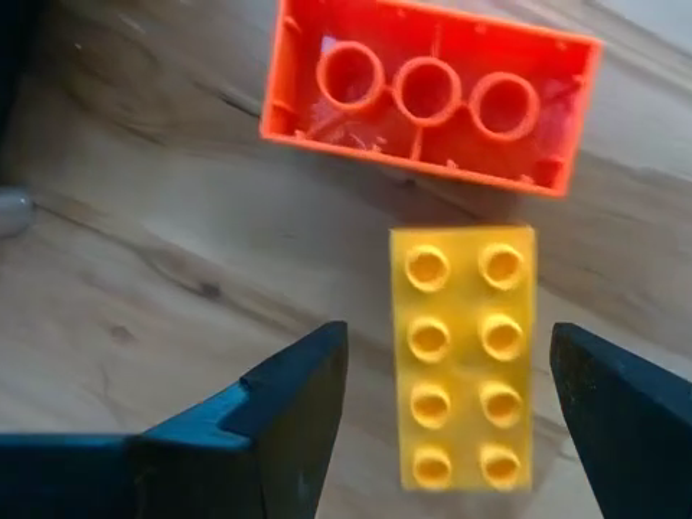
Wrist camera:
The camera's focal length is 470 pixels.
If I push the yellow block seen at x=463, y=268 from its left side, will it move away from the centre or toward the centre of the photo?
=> away from the centre
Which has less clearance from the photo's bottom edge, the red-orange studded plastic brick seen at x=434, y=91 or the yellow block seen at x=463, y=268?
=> the yellow block
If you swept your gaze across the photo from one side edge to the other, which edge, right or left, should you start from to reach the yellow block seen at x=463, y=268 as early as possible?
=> right
